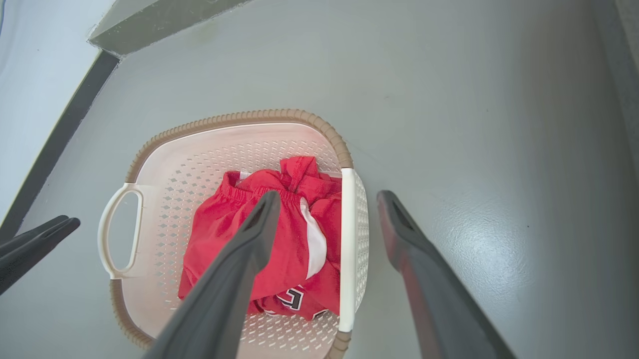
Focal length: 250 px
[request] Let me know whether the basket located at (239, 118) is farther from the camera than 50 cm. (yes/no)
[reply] No
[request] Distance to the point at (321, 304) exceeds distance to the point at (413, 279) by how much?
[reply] 19.5 cm
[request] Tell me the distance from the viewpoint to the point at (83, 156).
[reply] 66.8 cm
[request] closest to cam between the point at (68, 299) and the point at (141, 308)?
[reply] The point at (141, 308)
